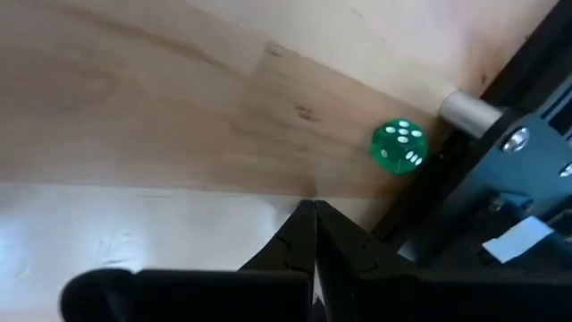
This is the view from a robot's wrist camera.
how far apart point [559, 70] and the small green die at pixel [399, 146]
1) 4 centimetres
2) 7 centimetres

2

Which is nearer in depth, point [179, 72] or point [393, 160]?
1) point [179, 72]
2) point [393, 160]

1

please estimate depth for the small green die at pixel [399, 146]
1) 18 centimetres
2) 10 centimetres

2

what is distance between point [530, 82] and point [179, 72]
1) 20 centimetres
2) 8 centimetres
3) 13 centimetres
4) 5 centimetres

3

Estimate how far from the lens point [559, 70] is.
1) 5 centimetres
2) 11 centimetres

2

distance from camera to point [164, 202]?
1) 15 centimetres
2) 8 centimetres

2

